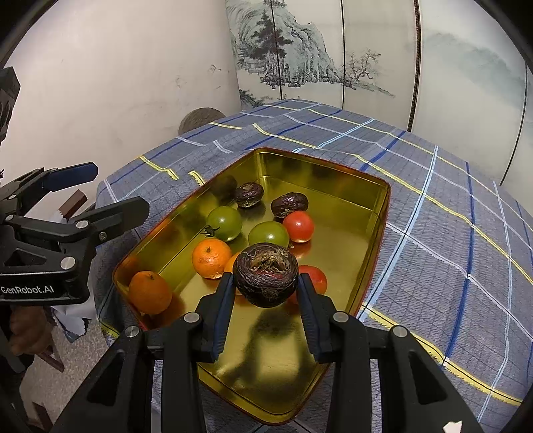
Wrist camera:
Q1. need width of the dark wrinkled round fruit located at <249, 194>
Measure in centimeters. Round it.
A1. 4 cm

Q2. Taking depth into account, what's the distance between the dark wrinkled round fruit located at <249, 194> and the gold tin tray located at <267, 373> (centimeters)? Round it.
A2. 18 cm

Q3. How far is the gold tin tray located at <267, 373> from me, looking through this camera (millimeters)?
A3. 124 mm

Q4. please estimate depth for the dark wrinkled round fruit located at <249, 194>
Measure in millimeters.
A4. 234 mm

